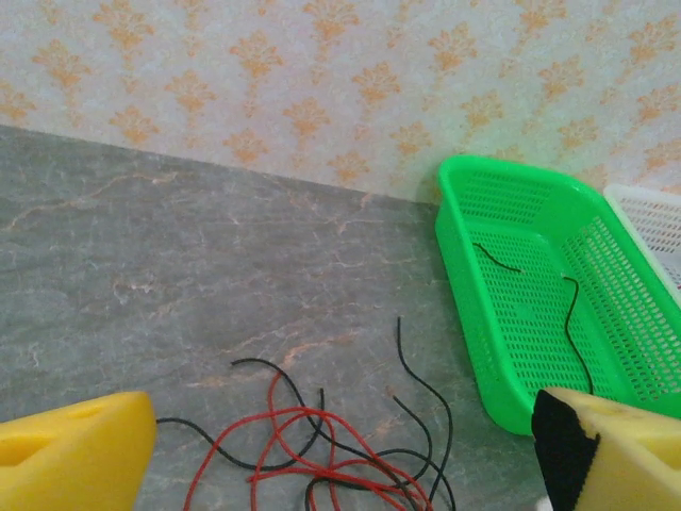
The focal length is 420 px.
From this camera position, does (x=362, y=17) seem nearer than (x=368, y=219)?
Yes

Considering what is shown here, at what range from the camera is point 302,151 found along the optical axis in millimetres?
568

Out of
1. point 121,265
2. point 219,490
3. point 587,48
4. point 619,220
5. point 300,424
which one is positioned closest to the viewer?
point 219,490

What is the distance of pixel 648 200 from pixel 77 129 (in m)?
0.811

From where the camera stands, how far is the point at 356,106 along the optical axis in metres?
0.522

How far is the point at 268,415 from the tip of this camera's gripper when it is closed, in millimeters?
275

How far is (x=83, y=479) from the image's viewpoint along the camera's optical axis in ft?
0.237

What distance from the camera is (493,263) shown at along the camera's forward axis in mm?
581

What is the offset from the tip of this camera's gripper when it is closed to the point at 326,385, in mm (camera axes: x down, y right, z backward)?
(93, -10, -320)

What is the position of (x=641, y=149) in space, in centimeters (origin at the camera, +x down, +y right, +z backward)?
(-14.9, 42.7, -57.9)

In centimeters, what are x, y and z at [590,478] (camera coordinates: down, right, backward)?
(3.9, 4.4, -7.2)

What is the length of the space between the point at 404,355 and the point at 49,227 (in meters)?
0.409

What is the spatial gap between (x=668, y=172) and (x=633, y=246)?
178mm

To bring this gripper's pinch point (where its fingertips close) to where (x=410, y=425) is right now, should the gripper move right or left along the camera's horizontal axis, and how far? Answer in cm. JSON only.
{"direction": "right", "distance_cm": 7.2}

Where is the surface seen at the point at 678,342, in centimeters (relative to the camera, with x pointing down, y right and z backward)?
(9.4, 37.8, -45.6)

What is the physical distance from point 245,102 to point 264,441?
385 mm

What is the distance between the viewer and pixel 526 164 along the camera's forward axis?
1.948 ft

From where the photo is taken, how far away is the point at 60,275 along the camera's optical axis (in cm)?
41.6

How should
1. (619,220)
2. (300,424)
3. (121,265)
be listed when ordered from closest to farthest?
(300,424)
(121,265)
(619,220)

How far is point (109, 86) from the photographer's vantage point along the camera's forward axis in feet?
1.619

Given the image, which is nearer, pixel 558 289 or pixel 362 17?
pixel 362 17

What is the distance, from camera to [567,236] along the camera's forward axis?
2.025ft

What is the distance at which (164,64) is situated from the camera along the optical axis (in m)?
0.476

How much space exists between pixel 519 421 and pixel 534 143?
14.58 inches

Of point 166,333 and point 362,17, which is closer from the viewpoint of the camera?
point 166,333

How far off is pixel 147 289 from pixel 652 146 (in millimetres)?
676

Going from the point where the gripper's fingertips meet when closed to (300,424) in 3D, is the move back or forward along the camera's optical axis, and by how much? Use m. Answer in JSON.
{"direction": "forward", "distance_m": 0.290}
